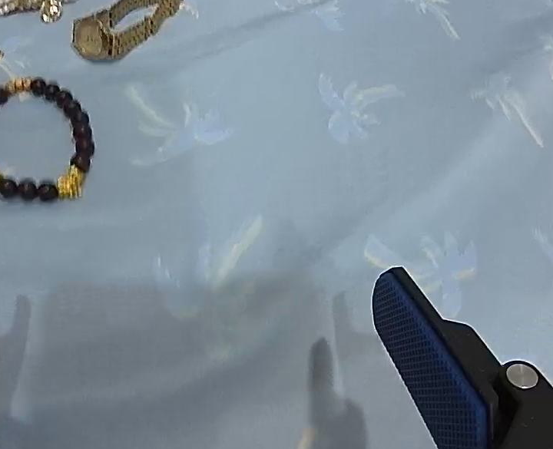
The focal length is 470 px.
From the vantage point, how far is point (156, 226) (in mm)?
166

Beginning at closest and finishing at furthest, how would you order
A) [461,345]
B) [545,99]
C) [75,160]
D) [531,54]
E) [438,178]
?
[461,345] → [75,160] → [438,178] → [545,99] → [531,54]

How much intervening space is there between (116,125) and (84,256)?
0.06 meters

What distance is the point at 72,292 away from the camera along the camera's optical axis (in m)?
0.15

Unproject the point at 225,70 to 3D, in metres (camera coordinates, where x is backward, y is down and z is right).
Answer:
(-0.215, -0.072, -0.023)

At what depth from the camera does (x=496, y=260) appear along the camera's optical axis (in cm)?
18.3

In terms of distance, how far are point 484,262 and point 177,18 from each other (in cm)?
19.4

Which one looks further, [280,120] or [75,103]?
[280,120]

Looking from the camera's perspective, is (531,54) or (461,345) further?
(531,54)

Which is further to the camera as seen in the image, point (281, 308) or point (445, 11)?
point (445, 11)

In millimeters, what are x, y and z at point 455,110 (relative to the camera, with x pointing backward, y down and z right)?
(-227, -54, 93)

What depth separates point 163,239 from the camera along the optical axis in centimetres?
16.5

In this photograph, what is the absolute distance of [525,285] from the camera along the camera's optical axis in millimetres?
179

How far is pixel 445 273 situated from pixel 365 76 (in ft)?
0.36

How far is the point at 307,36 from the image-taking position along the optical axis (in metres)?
0.24

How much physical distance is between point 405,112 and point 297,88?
0.179 ft

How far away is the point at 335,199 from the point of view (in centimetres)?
18.6

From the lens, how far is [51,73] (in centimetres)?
19.9

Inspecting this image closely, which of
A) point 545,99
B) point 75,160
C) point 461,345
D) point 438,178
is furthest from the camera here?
point 545,99

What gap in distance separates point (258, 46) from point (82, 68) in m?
0.09

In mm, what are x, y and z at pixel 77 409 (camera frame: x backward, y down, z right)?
(-128, 59, -57)
